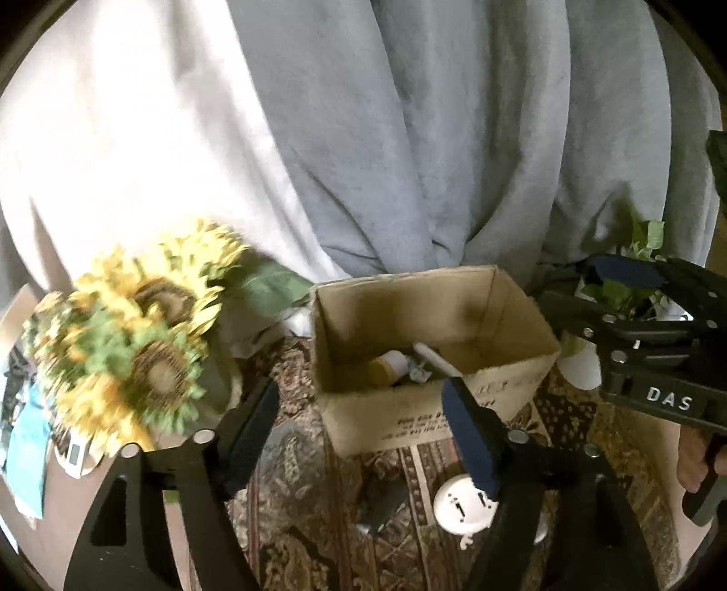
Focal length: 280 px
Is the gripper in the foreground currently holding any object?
No, the jaws of the foreground gripper are open and hold nothing.

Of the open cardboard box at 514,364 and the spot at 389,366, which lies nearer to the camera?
the open cardboard box

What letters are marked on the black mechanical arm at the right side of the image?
DAS

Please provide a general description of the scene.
An open container with a few small items inside stands on a table covered with a decorative textile, in front of grey and white curtains. Yellow sunflowers are on the left, and a green plant is partly visible on the right. Black gripper jaws extend into the foreground, and another black device is held by a hand at the right edge.

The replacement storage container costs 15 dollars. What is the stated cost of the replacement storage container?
15 dollars

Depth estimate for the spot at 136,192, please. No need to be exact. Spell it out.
two hundred twenty-eight millimetres

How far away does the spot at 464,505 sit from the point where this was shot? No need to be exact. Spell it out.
two hundred seventeen millimetres

